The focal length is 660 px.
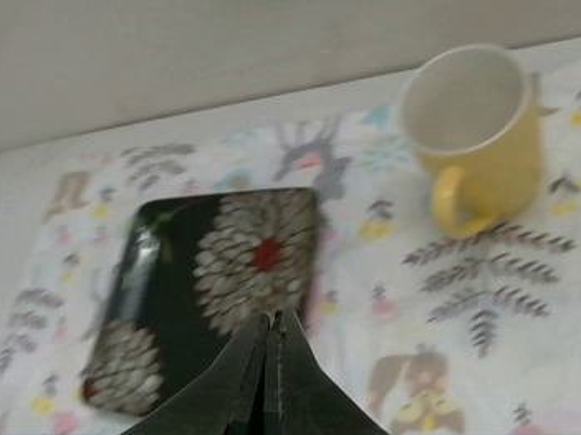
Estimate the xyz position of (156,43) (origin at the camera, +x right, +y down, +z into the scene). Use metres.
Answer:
(-0.120, -0.155, 0.590)

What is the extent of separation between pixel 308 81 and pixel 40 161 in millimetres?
350

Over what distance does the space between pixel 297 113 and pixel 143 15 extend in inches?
6.12

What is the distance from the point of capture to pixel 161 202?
0.583 m

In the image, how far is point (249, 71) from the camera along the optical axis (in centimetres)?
60.2

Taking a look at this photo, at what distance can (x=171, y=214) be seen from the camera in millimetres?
581

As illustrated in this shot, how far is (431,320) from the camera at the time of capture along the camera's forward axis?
43.5 cm

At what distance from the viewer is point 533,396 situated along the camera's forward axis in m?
0.381

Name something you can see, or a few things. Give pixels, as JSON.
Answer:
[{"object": "mug", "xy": [475, 131]}]

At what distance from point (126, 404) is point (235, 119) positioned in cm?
28.0

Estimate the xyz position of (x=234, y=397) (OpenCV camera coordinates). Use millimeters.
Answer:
(-8, 26, 93)

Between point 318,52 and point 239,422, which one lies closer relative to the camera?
point 239,422

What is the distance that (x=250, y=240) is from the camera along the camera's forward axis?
537mm

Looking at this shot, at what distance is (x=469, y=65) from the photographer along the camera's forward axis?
1.313 feet

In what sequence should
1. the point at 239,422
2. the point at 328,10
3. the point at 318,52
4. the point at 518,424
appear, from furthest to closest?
the point at 318,52, the point at 328,10, the point at 518,424, the point at 239,422

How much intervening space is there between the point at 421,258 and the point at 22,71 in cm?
44.8

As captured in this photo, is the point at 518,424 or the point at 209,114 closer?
the point at 518,424

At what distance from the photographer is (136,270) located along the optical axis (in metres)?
0.577
